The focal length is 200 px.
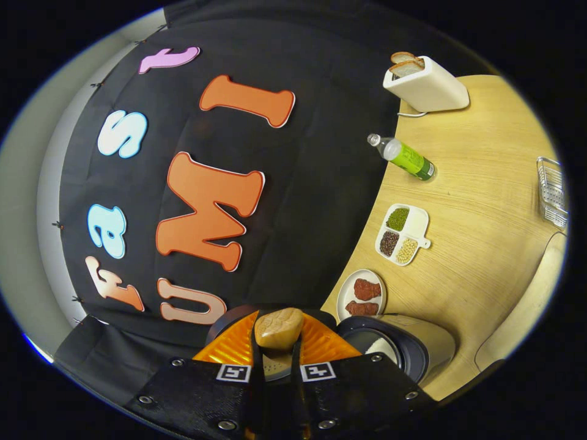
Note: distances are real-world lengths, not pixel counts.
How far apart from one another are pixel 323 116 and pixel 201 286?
834 mm

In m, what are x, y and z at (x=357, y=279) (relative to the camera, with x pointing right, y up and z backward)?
(0.220, -0.225, -0.608)

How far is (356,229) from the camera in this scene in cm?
71.0

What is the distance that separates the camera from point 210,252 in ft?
2.04

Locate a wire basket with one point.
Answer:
(551, 190)

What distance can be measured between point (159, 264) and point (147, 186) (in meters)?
0.34

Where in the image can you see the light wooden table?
(479, 201)

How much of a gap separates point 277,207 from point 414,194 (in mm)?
426

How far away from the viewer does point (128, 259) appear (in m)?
0.56

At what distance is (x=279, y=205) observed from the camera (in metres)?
0.62

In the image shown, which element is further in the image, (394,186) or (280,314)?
(394,186)

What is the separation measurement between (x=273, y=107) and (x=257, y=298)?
2.628 feet

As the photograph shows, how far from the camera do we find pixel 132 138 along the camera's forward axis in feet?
1.46

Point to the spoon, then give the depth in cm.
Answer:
(279, 329), 9.2 cm

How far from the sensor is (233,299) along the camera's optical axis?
2.314ft

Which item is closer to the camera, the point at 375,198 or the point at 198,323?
the point at 375,198

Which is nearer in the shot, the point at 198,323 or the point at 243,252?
the point at 243,252

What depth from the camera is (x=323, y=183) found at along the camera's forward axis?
2.074ft

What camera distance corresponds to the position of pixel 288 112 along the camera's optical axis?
539mm

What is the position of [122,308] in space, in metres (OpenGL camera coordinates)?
(-0.884, -0.536, -0.616)
